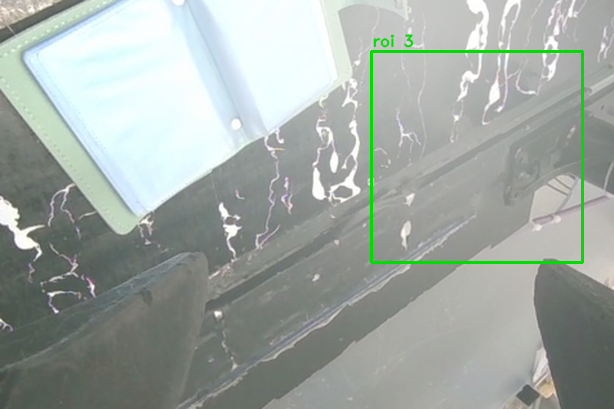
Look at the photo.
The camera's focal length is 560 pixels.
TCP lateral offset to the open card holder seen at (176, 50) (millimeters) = left: 88
